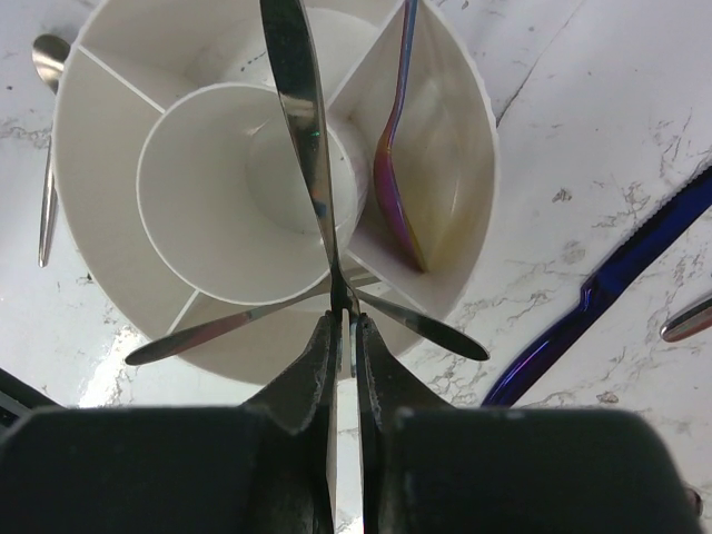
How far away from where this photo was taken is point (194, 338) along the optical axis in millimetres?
157

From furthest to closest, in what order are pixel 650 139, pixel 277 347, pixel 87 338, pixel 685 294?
pixel 87 338, pixel 685 294, pixel 650 139, pixel 277 347

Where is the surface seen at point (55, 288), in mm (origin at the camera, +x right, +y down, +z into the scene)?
(-185, 13, 267)

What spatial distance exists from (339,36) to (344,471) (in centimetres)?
26.1

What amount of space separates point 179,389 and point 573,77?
0.289m

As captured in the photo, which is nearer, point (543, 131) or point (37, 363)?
point (543, 131)

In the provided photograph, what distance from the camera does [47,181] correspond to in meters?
0.247

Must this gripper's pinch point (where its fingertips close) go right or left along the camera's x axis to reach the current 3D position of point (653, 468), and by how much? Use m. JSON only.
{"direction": "right", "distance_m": 0.024}

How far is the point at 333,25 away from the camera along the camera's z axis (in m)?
0.208

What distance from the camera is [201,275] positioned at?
13.6 cm

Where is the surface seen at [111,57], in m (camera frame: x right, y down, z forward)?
(-0.078, -0.068, 0.138)

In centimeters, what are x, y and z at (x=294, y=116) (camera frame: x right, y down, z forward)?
(-1.4, -3.7, 10.5)

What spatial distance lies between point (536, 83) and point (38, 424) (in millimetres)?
237

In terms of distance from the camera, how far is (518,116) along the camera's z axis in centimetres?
21.8

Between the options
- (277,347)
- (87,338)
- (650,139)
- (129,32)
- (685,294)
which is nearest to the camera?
(129,32)

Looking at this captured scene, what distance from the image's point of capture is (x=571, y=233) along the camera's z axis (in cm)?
23.3

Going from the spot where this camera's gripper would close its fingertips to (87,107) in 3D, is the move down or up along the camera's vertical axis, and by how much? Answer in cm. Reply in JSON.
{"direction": "up", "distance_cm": 7.4}

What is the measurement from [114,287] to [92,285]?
128mm

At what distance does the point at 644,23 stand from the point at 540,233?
10.7 centimetres

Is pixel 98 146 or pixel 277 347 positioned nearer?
pixel 98 146

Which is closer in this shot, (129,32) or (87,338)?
(129,32)

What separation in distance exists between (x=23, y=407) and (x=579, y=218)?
376mm

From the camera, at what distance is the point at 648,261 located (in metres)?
0.230

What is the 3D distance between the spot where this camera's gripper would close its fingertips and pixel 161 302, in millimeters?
74

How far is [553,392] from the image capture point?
26.1cm

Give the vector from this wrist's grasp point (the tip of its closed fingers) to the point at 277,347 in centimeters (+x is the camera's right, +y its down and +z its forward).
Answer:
(-3.2, 1.5, 4.4)

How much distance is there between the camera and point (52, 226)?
0.255 metres
